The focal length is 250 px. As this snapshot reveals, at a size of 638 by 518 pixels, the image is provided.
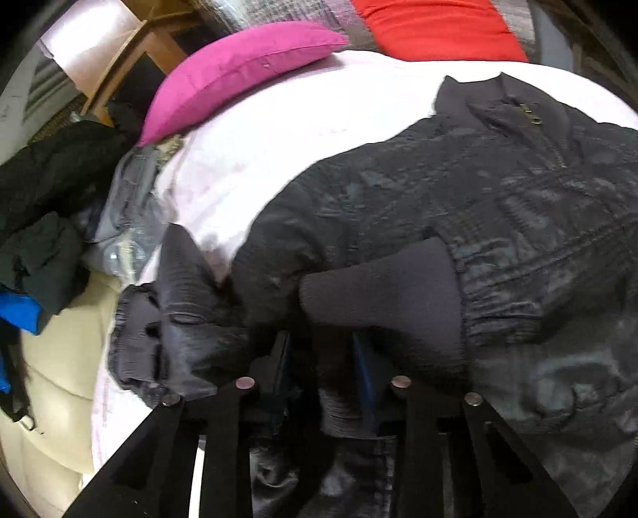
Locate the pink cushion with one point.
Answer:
[239, 67]

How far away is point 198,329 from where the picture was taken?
0.132 m

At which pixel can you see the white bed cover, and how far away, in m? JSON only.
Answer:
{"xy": [319, 104], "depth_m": 0.305}

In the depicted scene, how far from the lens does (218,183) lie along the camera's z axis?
398 mm

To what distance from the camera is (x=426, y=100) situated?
0.251 meters

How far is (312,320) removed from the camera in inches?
5.19

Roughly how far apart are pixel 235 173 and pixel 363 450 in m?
0.425

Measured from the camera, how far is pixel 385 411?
0.213 ft

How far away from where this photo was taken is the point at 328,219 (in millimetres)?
176

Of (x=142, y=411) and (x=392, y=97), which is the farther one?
(x=392, y=97)

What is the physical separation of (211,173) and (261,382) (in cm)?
43.4

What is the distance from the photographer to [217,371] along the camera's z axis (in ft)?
0.380

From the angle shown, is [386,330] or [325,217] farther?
[325,217]

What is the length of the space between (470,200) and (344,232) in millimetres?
89

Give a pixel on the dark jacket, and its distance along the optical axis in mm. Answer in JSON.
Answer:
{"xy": [458, 207], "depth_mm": 128}

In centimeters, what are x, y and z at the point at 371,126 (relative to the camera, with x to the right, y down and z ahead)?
(7.0, -19.1, 27.1)

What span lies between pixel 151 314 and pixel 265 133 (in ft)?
1.042

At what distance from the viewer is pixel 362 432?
0.094 m

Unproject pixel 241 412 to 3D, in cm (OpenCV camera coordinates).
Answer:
(-2.4, 4.4, 6.4)

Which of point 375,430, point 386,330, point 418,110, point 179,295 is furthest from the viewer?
point 418,110
